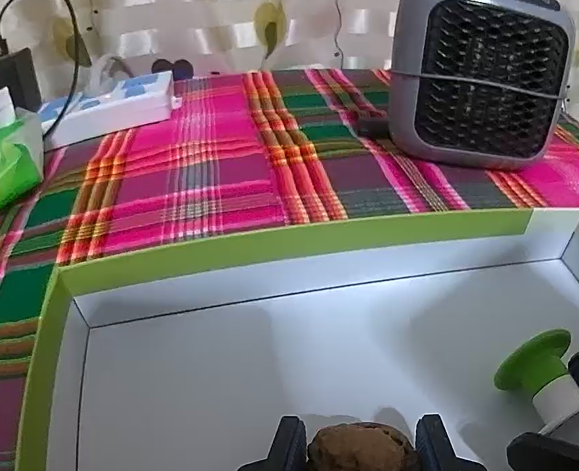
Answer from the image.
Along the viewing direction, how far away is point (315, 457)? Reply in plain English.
Roughly 98 millimeters from the viewpoint.
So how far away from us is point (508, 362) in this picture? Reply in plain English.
Around 117 millimeters.
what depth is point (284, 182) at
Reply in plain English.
Looks like 248 millimeters.
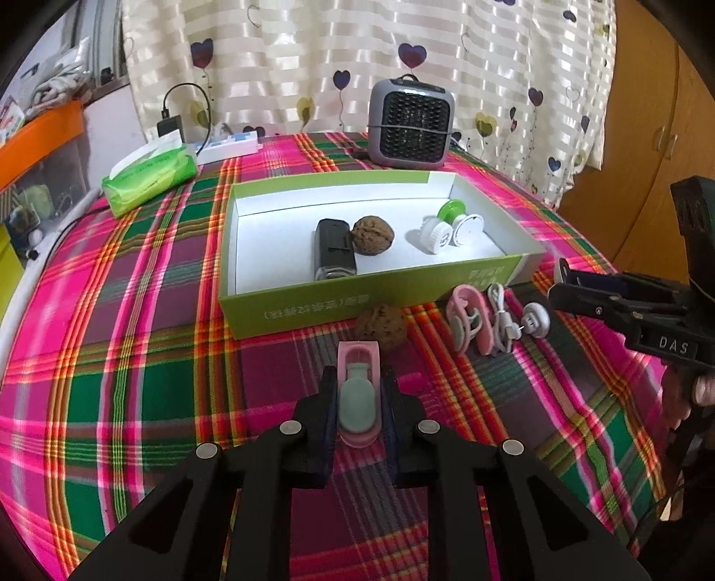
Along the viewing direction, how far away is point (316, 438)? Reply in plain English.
Roughly 75 millimeters from the viewpoint.
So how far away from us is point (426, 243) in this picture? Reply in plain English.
Around 212 millimeters.
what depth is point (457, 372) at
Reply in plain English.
Looks like 150 millimeters.
